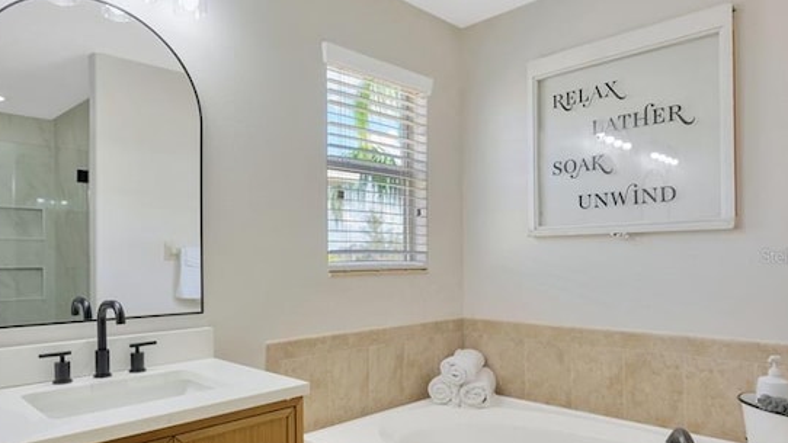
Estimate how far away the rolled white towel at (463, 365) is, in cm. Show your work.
Opposite edges: (439, 367), (485, 367)
Actual size ~ 22.4 cm
Size in pixels = 485 - 439 = 46 px
Focal length ~ 570 px
Depth = focal length * actual size / size in pixels = 570 * 22.4 / 46 = 277.6 cm
